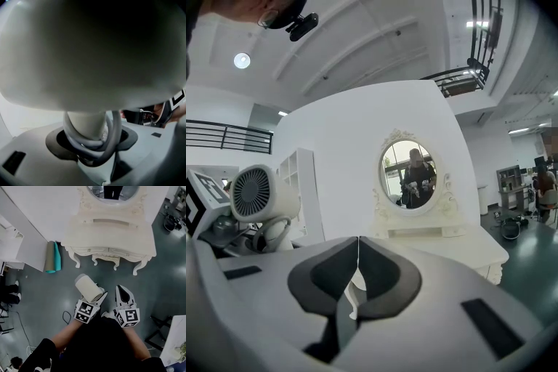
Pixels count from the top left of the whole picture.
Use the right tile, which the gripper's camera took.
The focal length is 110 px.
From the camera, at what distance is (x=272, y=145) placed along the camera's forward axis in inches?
96.20

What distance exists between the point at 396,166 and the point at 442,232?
0.59 meters

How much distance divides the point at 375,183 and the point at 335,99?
1312 millimetres

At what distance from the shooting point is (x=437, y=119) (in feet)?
2.37

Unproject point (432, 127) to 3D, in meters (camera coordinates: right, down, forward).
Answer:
(0.473, -0.449, 0.747)

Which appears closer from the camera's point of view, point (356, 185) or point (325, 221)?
point (356, 185)

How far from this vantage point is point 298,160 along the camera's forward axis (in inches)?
47.02

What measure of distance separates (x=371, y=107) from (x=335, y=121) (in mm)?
498

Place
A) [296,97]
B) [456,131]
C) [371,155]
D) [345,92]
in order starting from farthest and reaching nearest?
1. [296,97]
2. [345,92]
3. [371,155]
4. [456,131]

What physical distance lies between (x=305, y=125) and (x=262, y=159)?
2060 mm

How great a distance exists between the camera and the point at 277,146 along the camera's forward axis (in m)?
2.18

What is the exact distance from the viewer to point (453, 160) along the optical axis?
69.2 cm

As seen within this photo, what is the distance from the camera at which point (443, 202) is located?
28.57 inches

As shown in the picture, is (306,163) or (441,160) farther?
(306,163)

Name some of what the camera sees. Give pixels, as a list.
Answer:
- oval mirror (411, 174)

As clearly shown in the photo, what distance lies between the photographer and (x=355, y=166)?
1.06m

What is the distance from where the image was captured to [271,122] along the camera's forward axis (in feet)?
9.00

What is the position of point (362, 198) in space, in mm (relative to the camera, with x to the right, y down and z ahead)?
(-92, 121, 1033)
